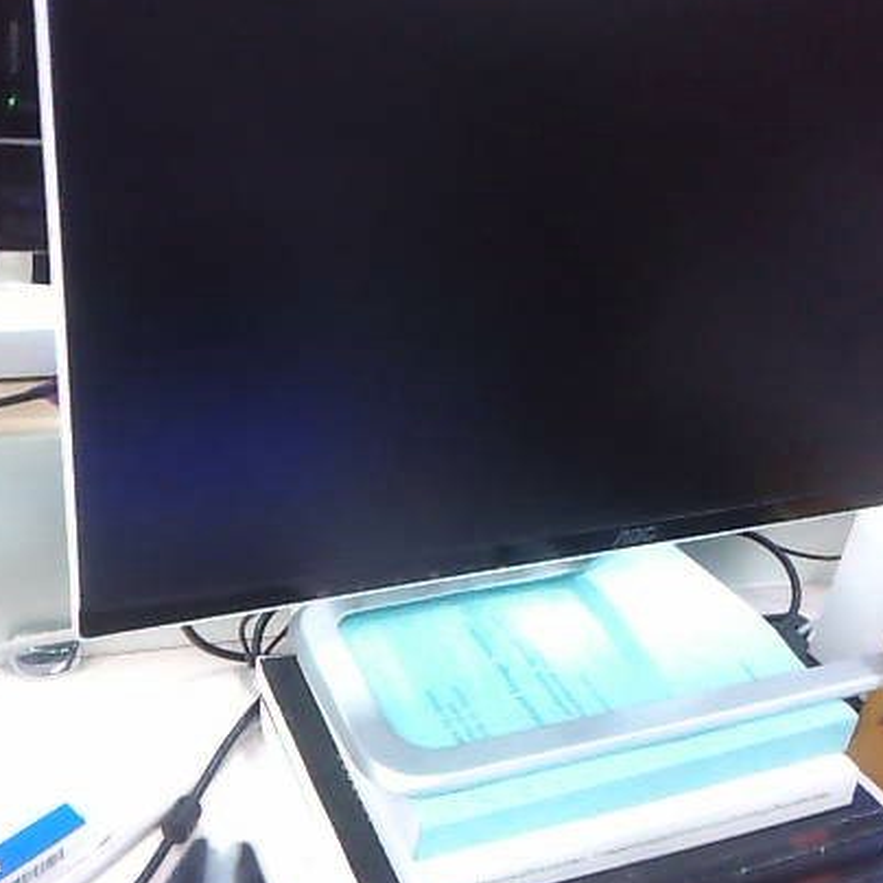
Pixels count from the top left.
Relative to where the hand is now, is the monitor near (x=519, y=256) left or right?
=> right
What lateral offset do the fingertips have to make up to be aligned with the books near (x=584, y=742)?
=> 5.3 inches right
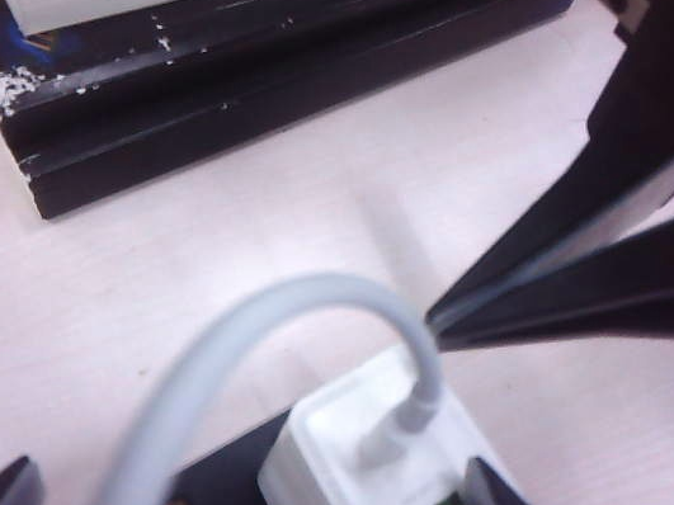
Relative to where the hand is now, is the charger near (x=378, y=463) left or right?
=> right
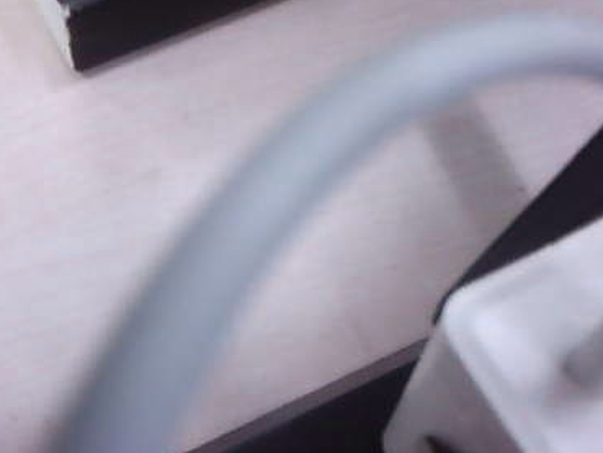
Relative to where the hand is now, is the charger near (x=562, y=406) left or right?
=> right
